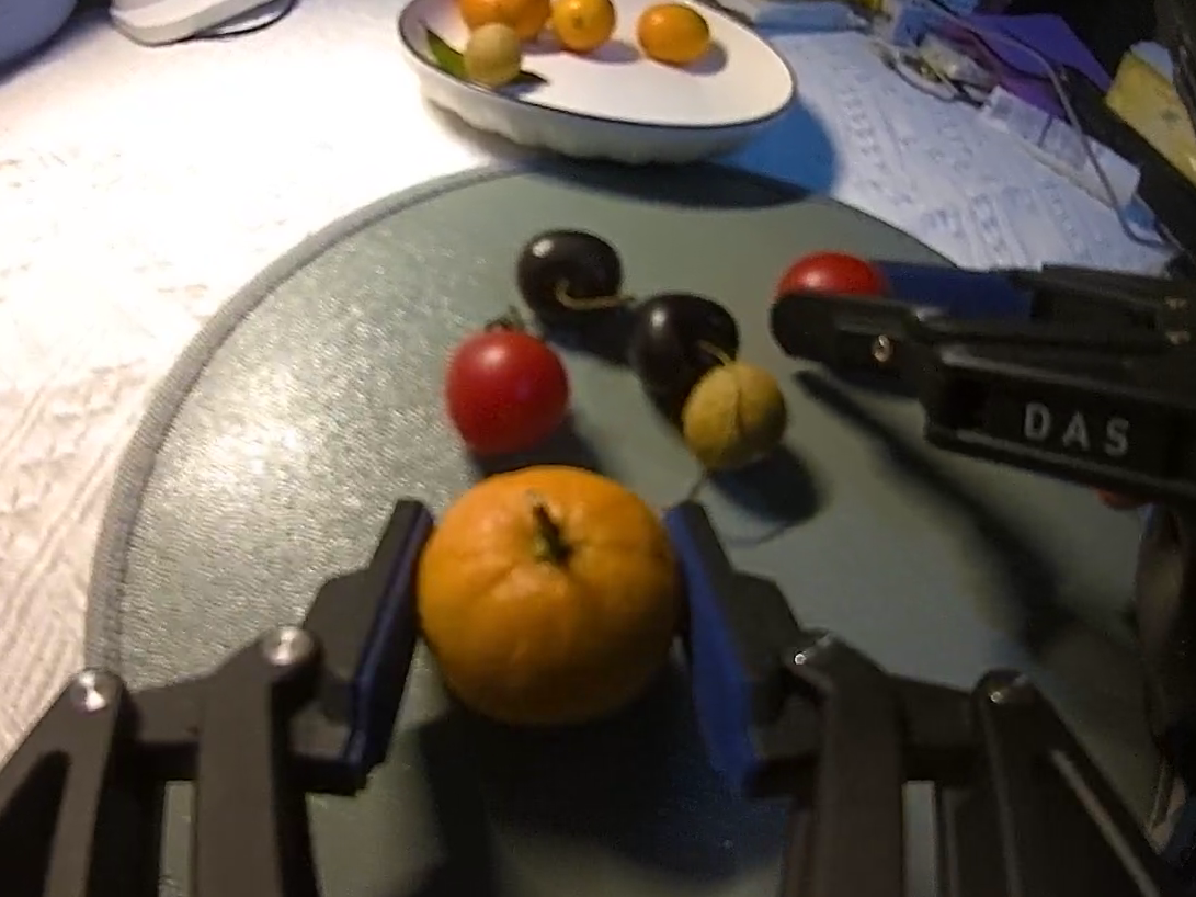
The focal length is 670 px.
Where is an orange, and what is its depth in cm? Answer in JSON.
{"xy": [547, 579], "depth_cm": 8.9}
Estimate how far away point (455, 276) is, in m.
0.19
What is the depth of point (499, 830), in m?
0.10
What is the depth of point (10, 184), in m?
0.20
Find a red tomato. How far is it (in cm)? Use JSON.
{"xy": [504, 376], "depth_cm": 13.9}
